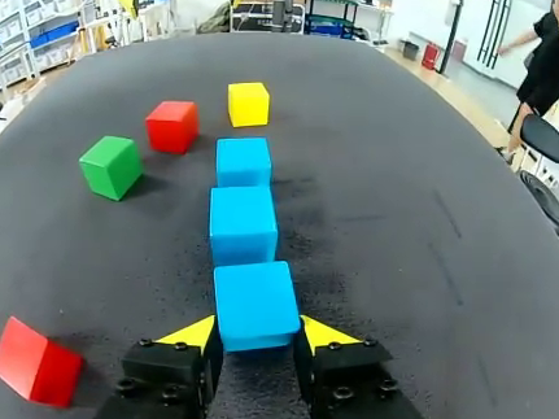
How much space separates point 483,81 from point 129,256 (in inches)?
175.46

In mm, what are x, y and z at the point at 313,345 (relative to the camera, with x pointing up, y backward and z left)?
(-42, -78, -11)

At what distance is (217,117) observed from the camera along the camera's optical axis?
236 mm

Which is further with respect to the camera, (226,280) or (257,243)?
(257,243)

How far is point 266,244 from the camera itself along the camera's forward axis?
0.123 m

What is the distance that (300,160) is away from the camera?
201mm

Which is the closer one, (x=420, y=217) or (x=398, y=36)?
(x=420, y=217)

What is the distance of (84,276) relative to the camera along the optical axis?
12.0 centimetres

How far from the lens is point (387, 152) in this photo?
0.725ft

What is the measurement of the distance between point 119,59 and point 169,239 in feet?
1.442

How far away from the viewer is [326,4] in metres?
3.035

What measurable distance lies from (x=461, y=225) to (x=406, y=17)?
5.028m

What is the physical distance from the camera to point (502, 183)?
21.9cm

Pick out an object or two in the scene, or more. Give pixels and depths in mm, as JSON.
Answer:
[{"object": "red cube", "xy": [170, 127], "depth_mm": 182}, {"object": "blue cube", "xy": [254, 302], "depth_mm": 92}, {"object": "matte black table", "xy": [428, 243], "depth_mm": 158}, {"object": "yellow cube", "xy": [247, 103], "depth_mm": 214}, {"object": "green cube", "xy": [113, 166], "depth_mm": 147}]

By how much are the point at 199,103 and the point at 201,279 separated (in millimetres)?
194

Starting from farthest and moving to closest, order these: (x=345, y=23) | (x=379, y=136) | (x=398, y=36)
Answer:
(x=398, y=36)
(x=345, y=23)
(x=379, y=136)

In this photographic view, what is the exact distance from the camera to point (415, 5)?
3.270 m

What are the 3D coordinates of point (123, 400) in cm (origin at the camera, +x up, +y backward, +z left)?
(-5.0, -5.0, 4.1)
